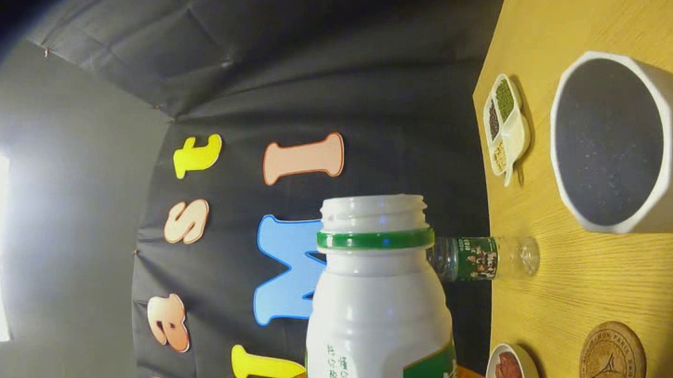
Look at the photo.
Relative to the white juice bottle at (379, 338), the round cork coaster at (613, 365) is further back by 2.0 inches.
The spot at (604, 371) and the divided condiment dish at (506, 127) are 17.3 inches apart.
Of the small bowl at (512, 372) and the spot at (359, 52), the one nearer the lens is the small bowl at (512, 372).
The camera sees the spot at (604, 371) at a depth of 5.2 inches.
Of the pair the divided condiment dish at (506, 127) and the spot at (270, 175), the one farther out is the spot at (270, 175).
Measured from the camera, the spot at (468, 48) is 32.7 inches away.
